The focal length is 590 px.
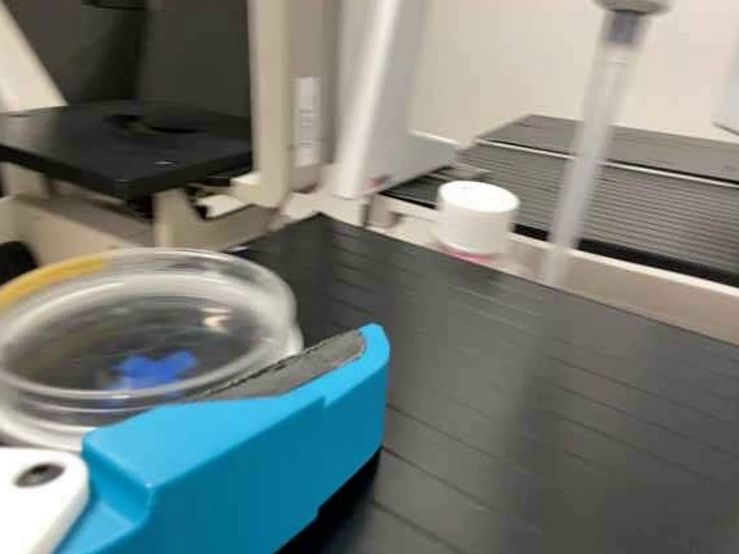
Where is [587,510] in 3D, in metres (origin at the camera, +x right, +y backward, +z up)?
(0.056, -0.154, -0.060)

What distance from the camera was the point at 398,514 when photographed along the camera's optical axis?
149 millimetres

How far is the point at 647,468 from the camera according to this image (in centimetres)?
17.0

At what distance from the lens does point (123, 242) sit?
387mm

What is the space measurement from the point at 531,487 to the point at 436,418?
3.5 centimetres

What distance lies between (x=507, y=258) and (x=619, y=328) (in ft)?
0.248

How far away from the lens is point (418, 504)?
0.152 m

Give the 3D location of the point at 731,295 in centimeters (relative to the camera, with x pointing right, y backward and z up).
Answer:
(18.4, -30.0, -0.9)

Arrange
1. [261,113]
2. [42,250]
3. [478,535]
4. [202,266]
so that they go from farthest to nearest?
[42,250]
[261,113]
[202,266]
[478,535]

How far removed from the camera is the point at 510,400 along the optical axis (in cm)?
19.5

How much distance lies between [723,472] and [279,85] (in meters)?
0.263

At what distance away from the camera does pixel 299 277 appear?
0.882 ft

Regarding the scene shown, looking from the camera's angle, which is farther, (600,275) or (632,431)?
(600,275)

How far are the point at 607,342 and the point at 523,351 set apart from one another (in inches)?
1.47

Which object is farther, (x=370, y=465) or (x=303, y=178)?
(x=303, y=178)

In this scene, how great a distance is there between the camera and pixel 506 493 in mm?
158

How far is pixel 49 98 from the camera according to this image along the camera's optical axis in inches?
18.66

